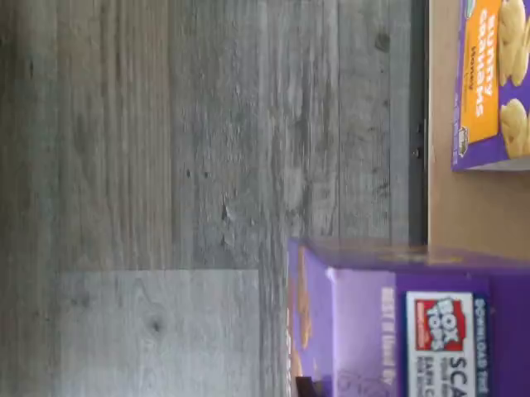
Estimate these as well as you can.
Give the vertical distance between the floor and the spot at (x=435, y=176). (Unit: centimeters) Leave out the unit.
6.9
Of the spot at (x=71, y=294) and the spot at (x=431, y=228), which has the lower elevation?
spot at (x=71, y=294)
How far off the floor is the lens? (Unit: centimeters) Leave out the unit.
46.4
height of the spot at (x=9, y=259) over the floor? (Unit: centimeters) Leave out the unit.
0.0
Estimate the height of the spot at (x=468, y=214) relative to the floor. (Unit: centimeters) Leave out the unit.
7.0
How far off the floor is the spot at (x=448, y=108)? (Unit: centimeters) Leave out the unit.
7.0
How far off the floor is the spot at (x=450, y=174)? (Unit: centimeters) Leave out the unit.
6.9
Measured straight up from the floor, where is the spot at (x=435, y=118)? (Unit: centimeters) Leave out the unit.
6.8
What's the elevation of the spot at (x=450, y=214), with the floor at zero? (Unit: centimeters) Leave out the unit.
6.9
